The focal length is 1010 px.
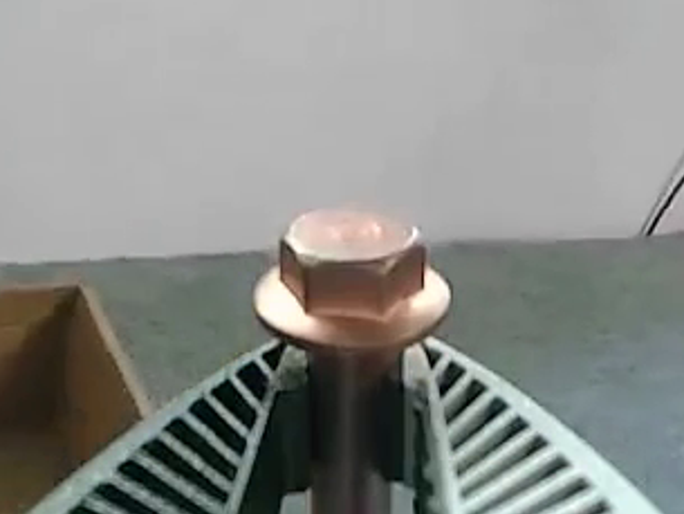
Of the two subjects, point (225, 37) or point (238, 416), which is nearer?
point (238, 416)

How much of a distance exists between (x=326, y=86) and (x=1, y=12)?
0.165 m

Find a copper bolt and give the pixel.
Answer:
(350, 292)

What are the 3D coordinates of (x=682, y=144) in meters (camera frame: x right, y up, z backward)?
(0.234, 0.077, -0.685)

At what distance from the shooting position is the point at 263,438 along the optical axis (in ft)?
0.354

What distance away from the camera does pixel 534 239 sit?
26.44 inches

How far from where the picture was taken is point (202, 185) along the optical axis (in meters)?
0.515

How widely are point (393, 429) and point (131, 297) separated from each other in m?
0.399

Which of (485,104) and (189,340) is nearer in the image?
(189,340)

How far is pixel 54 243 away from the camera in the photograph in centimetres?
49.5

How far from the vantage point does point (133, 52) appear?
17.86 inches

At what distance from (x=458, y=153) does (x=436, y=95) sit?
4.8cm

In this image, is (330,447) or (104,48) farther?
(104,48)

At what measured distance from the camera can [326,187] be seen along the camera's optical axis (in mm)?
555

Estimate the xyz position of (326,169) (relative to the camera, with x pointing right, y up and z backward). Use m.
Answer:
(-0.009, 0.048, -0.548)

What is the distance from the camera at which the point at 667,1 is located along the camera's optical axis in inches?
23.45

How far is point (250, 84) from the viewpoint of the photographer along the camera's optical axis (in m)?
0.492

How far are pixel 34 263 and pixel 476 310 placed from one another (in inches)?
9.62
